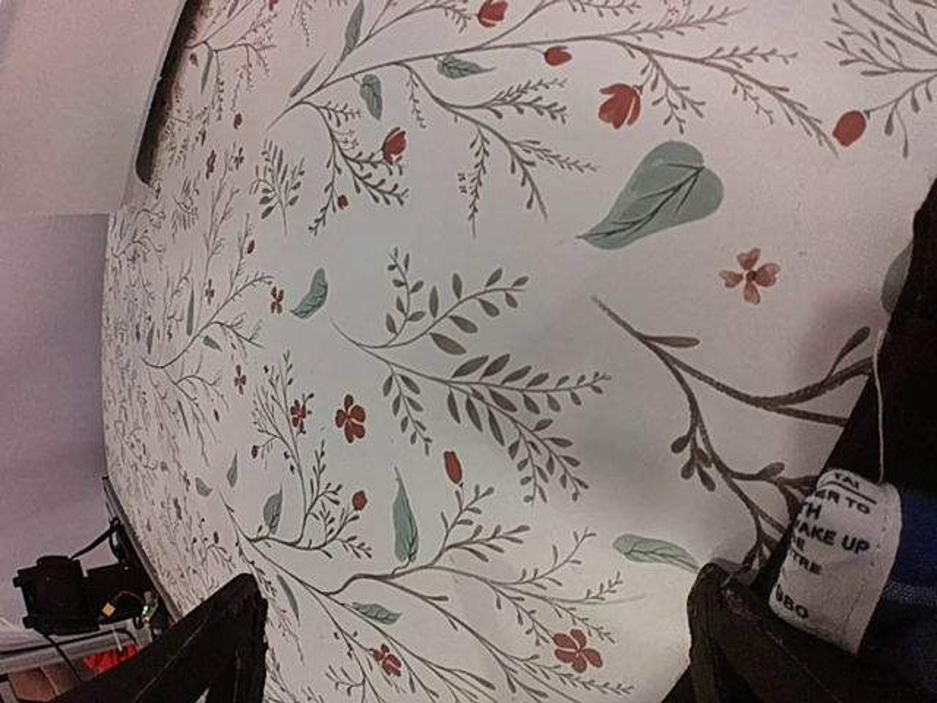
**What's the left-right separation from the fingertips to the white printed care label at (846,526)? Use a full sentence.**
Measured left/right from the fingertips, the white printed care label at (846,526) sits 2.1in right.

